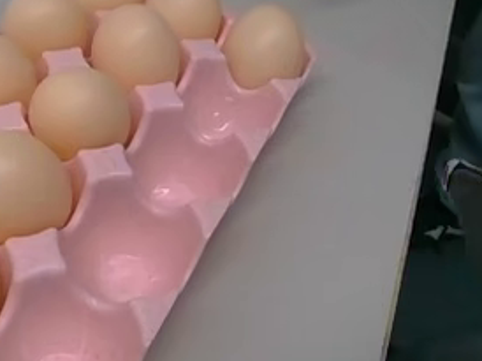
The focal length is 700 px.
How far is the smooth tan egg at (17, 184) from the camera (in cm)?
23.8
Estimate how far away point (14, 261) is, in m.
0.217
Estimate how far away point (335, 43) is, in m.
0.374
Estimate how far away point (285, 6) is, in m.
0.399
